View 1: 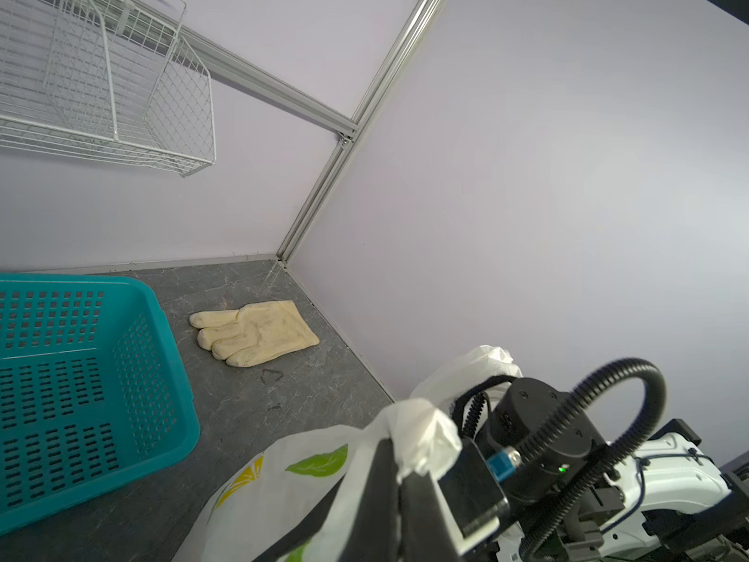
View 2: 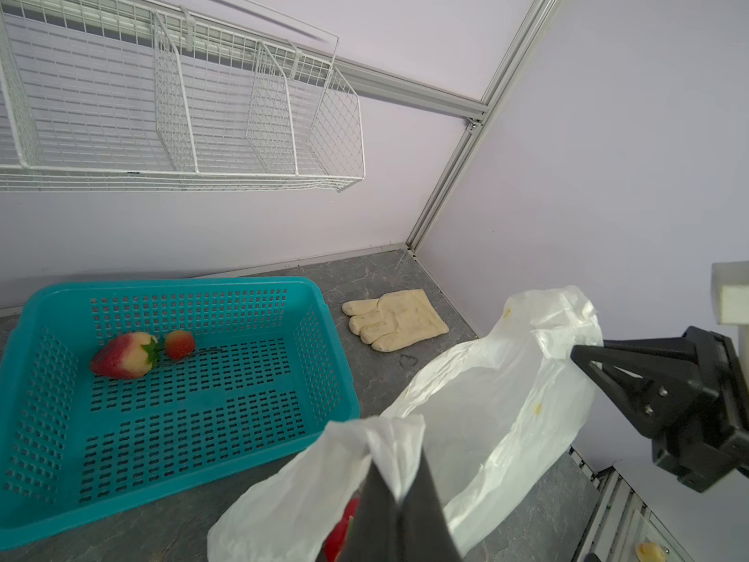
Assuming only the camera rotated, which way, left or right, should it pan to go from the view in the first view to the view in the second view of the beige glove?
Left.
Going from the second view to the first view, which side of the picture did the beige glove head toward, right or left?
Left.
